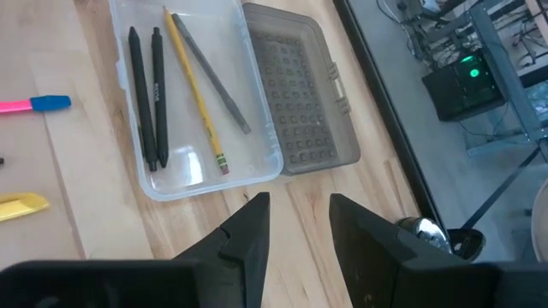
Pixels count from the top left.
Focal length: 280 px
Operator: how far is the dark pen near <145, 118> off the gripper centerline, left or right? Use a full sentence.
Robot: Lining my fingers up with the dark pen near <145, 118> takes a sideways move of 12.7 cm left.
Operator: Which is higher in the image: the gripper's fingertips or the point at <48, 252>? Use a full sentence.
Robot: In the image, the gripper's fingertips appear higher than the point at <48, 252>.
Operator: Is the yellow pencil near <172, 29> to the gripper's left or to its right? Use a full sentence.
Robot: In this image, the yellow pencil near <172, 29> sits on the gripper's left.
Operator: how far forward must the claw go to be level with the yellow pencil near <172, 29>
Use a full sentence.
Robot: The along-axis distance from the fingertips to the yellow pencil near <172, 29> works out to 22.2 cm.
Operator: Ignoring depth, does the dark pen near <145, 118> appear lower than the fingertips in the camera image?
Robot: No.
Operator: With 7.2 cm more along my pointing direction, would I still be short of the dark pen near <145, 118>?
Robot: Yes.
